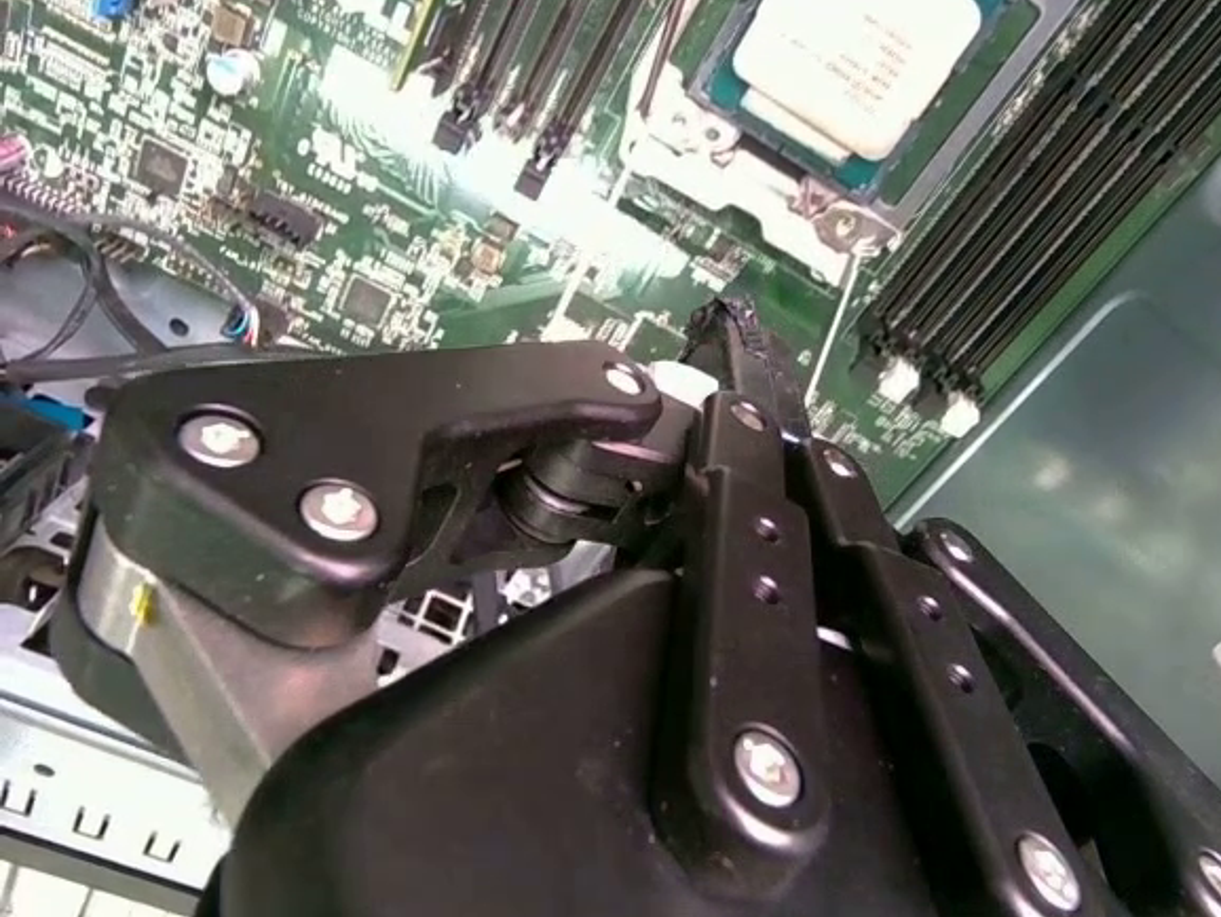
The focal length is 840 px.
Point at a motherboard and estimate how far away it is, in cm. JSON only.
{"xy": [444, 134], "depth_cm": 18.7}
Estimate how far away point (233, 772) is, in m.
0.066
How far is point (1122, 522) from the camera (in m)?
0.178
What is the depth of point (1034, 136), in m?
0.198
